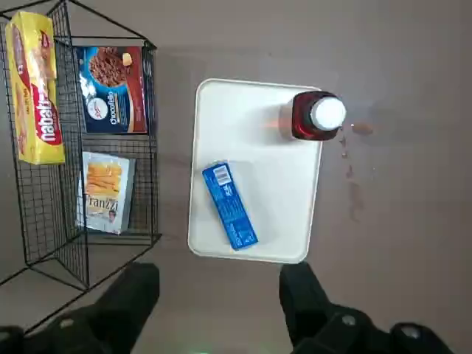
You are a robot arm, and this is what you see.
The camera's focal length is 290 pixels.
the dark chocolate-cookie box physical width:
120 mm
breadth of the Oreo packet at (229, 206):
52 mm
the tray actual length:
381 mm
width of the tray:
267 mm
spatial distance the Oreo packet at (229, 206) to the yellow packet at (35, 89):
359 mm
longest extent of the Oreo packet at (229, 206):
179 mm
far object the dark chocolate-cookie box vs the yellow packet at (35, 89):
the dark chocolate-cookie box
